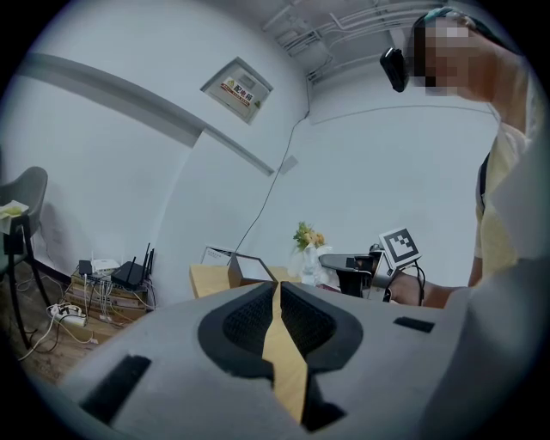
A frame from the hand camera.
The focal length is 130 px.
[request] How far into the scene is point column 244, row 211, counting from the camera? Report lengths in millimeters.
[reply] 1075 millimeters
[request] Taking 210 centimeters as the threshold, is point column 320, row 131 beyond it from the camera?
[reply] no
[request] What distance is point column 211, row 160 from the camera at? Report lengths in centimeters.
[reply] 81.8 centimeters
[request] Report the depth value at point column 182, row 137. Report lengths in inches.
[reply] 28.3 inches
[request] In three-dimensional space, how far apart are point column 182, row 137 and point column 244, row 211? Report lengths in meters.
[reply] 0.745 meters
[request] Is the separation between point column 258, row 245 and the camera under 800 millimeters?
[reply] no
